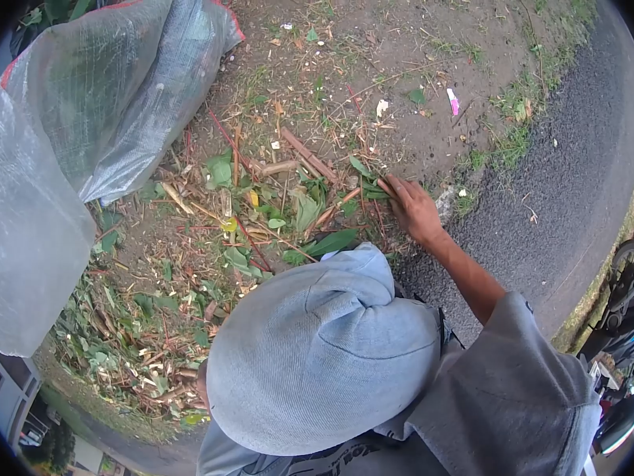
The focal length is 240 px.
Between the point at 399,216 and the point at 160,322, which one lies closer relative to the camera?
the point at 399,216

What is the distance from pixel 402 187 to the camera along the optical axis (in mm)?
433

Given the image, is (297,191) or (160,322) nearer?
(297,191)

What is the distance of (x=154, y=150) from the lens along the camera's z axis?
1.069ft

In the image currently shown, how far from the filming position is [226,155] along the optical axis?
0.439 meters

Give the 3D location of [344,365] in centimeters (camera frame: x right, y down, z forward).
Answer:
(1.6, 7.3, 12.6)

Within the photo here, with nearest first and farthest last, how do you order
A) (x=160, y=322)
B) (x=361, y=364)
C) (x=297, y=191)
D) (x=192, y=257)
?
(x=361, y=364), (x=297, y=191), (x=192, y=257), (x=160, y=322)

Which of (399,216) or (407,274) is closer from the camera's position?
(399,216)

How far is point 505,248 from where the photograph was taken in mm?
542

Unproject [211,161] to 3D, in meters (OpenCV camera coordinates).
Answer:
(-0.210, -0.153, 0.438)

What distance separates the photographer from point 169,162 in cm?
44.2

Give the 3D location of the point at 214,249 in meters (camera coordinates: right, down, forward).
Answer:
(-0.234, 0.026, 0.523)

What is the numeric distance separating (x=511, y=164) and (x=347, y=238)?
0.481 meters

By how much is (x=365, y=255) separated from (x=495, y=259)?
17.13 inches

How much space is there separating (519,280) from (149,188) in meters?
1.077

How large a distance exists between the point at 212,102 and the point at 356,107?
0.962 ft

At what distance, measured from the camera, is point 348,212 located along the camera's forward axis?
0.519 meters

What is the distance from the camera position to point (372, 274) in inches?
15.66

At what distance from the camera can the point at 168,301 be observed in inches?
21.94

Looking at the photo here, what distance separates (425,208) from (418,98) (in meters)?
0.246

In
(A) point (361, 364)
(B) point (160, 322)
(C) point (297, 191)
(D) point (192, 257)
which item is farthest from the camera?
(B) point (160, 322)

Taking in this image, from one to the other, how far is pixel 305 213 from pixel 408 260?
0.281m

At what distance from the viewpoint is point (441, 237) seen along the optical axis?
0.421 metres
